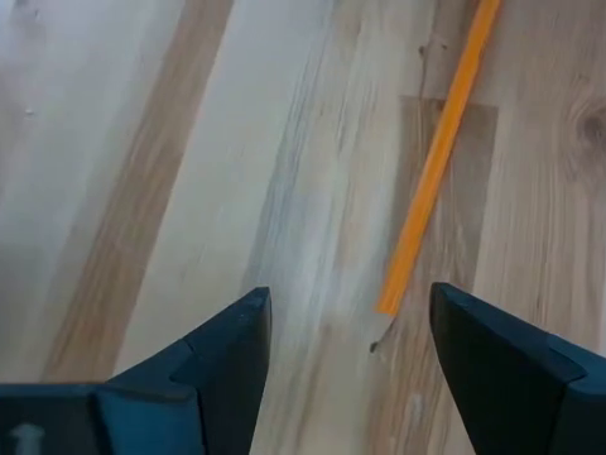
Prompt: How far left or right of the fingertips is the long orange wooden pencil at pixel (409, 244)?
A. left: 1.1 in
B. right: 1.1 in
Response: B

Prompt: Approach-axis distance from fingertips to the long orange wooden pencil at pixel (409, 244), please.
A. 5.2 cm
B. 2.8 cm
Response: A

